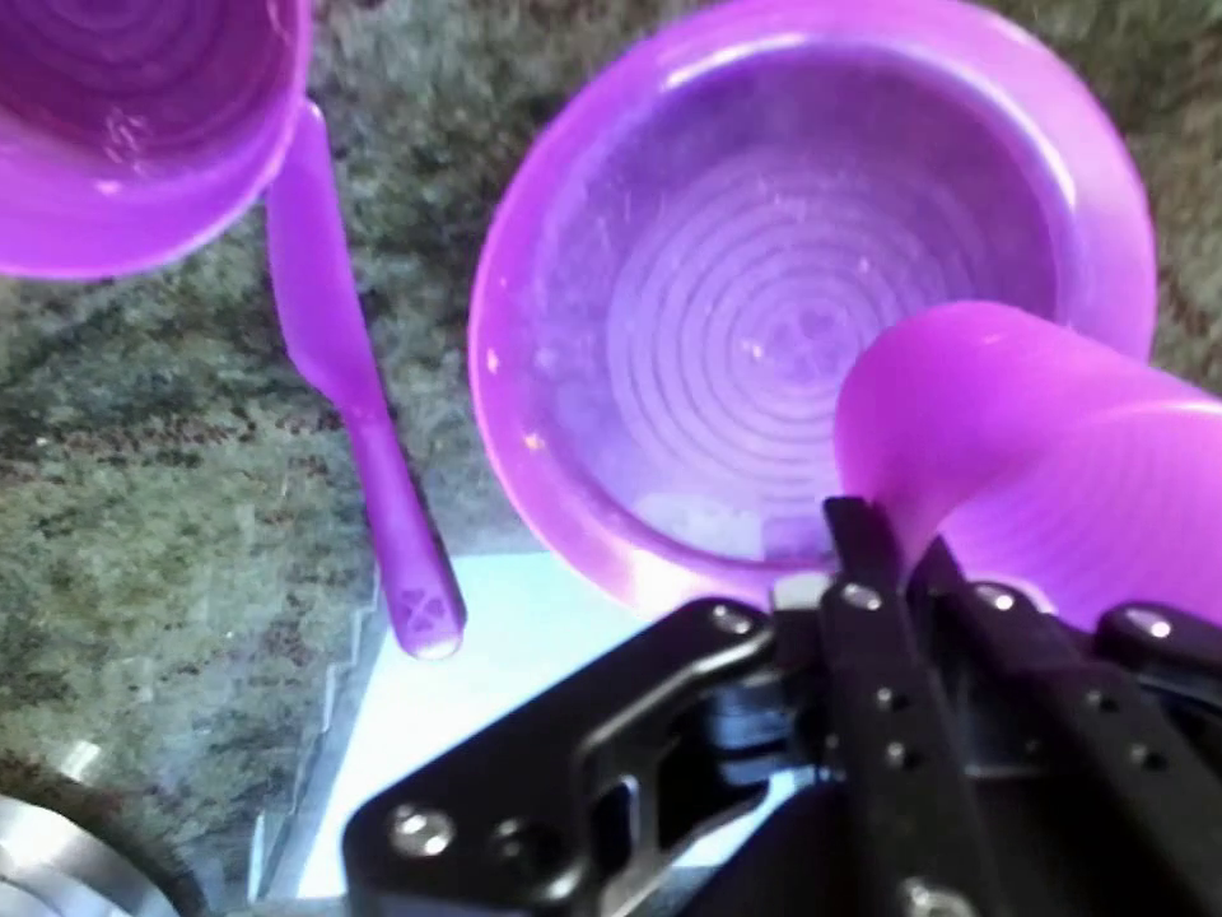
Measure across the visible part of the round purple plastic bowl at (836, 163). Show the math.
Physical span: about 17.9 cm
Edges: (493, 463), (1077, 78)
Span in pixels = sqrt((1077 - 493)^2 + (463 - 78)^2) = 699 px
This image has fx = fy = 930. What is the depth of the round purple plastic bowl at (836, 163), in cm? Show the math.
Depth = focal length * physical span / span in pixels = 930 * 17.9 / 699 = 23.8 cm
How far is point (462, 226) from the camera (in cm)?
24.9
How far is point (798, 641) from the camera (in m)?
0.12
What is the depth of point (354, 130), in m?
0.24
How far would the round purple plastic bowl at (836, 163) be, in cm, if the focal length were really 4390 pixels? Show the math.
Depth = focal length * physical span / span in pixels = 4390 * 17.9 / 699 = 112.4 cm
